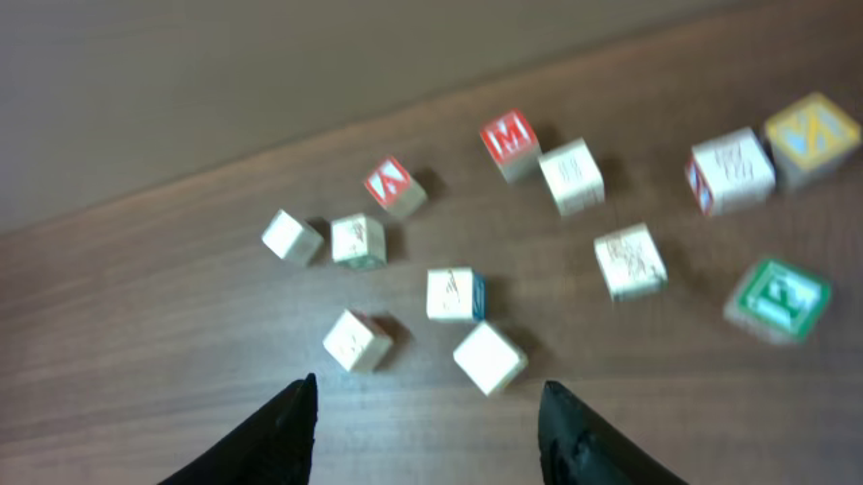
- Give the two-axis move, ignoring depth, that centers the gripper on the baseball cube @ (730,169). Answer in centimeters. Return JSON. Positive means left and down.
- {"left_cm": -16.5, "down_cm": -0.8}
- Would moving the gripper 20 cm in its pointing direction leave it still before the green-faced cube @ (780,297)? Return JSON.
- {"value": false}
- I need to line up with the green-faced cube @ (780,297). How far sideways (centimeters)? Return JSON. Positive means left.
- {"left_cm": -17.2}
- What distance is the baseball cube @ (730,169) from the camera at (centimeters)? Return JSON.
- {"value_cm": 23.8}
